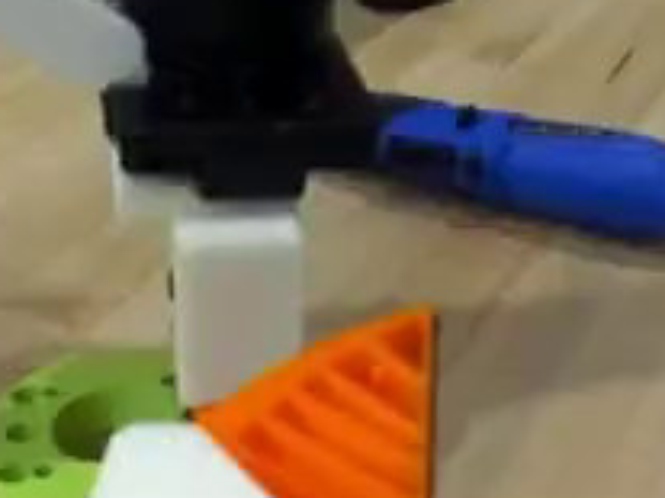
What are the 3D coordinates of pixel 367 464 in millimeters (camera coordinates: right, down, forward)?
(5, 30, 163)

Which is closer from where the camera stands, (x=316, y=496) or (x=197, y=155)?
(x=316, y=496)

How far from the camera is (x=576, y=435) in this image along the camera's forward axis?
416 millimetres

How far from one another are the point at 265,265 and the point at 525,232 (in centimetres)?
24.6

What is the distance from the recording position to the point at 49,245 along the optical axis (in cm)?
52.6

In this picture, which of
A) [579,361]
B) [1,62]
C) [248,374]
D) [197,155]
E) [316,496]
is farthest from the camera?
[1,62]

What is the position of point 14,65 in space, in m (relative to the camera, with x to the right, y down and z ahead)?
(-0.182, -0.105, 0.690)

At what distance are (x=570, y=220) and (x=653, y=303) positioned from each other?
0.060 meters

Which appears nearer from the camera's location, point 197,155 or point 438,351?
point 197,155

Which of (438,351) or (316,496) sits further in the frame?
(438,351)

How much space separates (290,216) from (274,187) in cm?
1.8

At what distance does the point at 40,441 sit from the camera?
38.7 centimetres

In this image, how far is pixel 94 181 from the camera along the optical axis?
57.3cm

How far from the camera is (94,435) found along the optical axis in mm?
413

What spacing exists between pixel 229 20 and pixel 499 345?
0.220 metres

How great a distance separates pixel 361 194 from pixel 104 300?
0.452ft

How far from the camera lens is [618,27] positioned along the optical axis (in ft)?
2.407

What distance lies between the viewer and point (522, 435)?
1.367 ft

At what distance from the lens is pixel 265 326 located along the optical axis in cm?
32.1

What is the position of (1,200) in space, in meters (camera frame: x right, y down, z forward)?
(-0.154, -0.022, 0.559)

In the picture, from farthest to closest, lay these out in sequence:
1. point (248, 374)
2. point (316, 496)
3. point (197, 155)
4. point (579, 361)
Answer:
point (579, 361)
point (248, 374)
point (197, 155)
point (316, 496)

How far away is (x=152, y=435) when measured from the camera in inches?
6.15

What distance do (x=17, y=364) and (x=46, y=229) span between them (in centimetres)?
9.7
